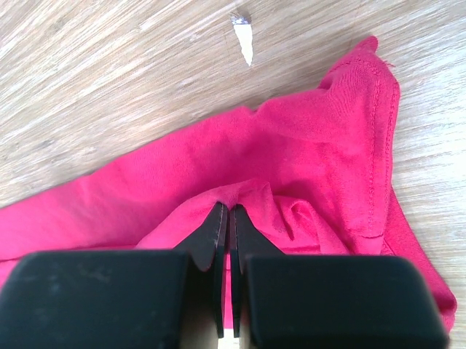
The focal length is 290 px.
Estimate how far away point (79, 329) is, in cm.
2.9
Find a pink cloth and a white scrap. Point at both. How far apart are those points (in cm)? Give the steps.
Pink cloth: pixel (304, 159), depth: about 16.7 cm
White scrap: pixel (243, 30), depth: about 16.7 cm
Offset across the image: about 8.4 cm
Depth offset = 16.7 - 16.7 = 0.0 cm
Straight-line distance = sqrt(offset across the image^2 + depth offset^2) = sqrt(8.4^2 + 0.0^2) = 8.4 cm
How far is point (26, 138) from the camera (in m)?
0.287
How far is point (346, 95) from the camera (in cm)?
13.1
